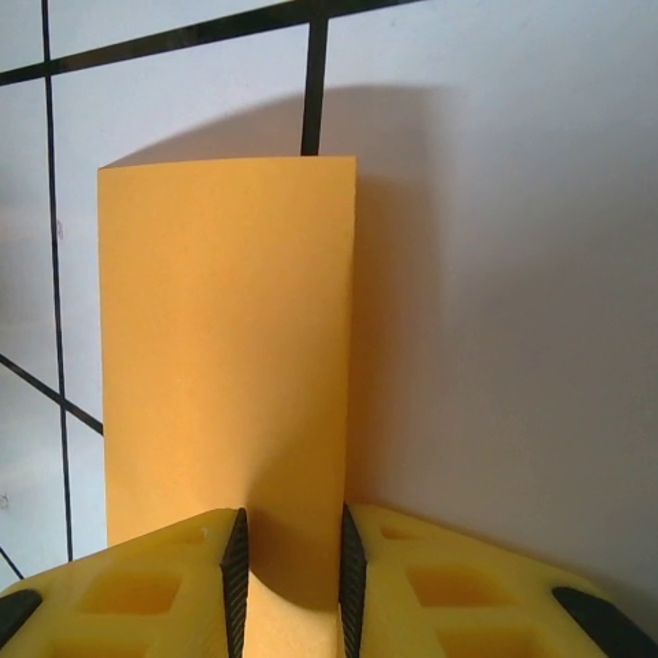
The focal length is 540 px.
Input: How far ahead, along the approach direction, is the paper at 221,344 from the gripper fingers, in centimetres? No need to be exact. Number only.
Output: 2
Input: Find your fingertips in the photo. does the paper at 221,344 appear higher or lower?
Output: higher
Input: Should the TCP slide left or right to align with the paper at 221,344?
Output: left
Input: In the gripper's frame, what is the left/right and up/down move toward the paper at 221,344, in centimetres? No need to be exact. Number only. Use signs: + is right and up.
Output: [-1, 3]
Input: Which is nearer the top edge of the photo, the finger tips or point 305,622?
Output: the finger tips
